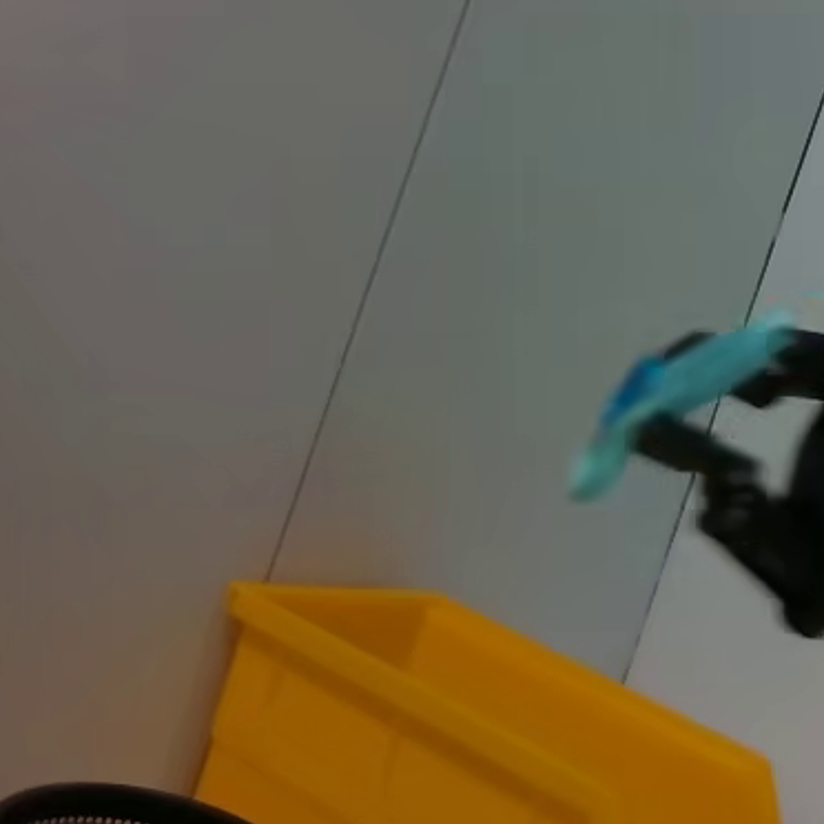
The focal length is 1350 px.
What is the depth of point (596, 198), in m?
0.687
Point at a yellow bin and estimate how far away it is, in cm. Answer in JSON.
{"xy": [393, 729], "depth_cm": 48.4}
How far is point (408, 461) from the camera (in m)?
0.613
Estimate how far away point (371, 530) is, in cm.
60.3
